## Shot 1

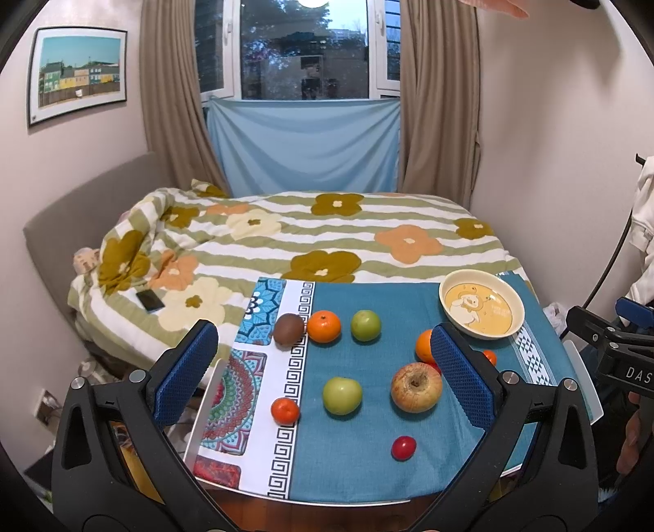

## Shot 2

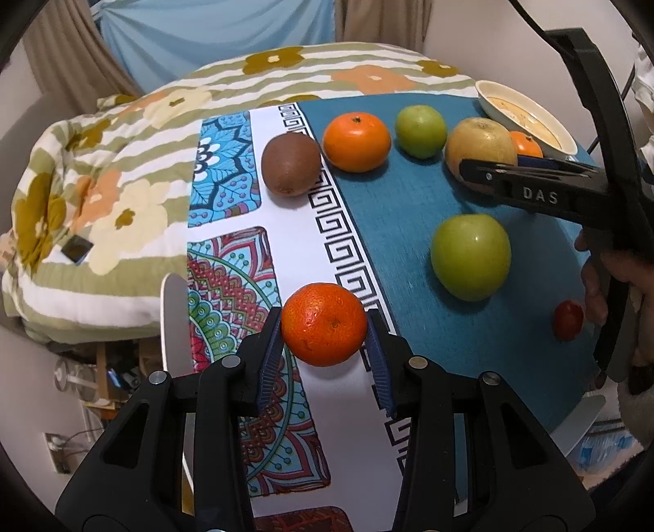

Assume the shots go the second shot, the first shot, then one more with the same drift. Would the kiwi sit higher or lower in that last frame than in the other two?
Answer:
lower
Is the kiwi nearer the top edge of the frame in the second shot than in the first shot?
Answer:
yes
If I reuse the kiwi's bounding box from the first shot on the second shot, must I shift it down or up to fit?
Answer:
up
